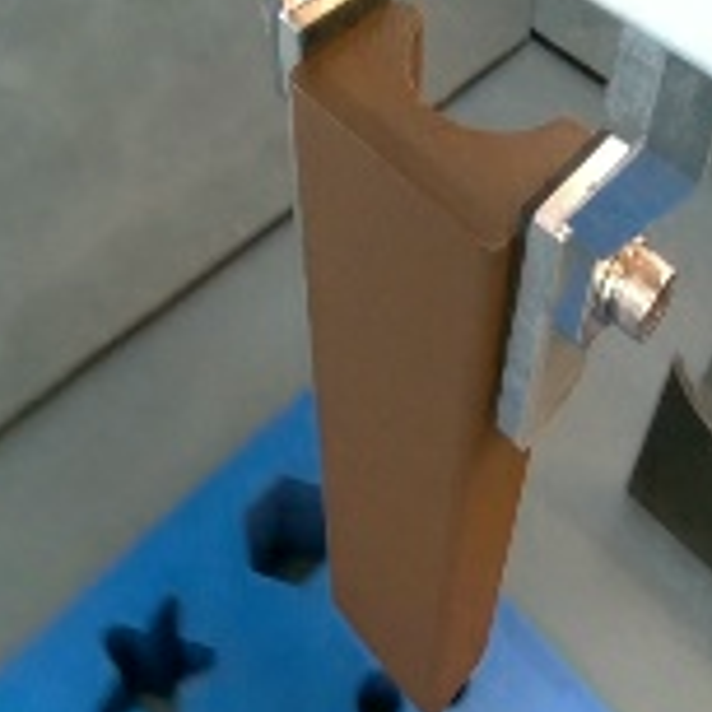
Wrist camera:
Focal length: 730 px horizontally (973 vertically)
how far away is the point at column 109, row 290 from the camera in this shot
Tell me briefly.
Estimated at 420 mm.
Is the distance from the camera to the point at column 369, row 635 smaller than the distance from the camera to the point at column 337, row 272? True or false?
False
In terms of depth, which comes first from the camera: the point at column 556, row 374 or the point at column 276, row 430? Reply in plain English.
The point at column 556, row 374, by the look of it.
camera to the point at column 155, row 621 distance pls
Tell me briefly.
Roughly 285 mm.
